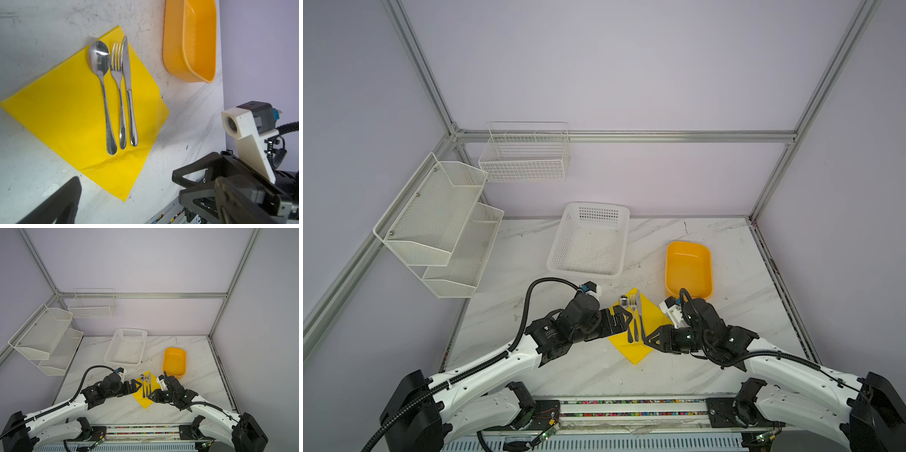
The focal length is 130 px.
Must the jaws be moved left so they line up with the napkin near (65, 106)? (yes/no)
Yes
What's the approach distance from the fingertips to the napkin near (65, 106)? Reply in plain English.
Moving straight along its axis, the tool tip reaches the level of the napkin near (65, 106) after 9.8 cm.
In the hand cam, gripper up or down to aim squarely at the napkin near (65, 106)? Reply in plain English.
To face the napkin near (65, 106) head-on, the arm should shift in its camera frame up.
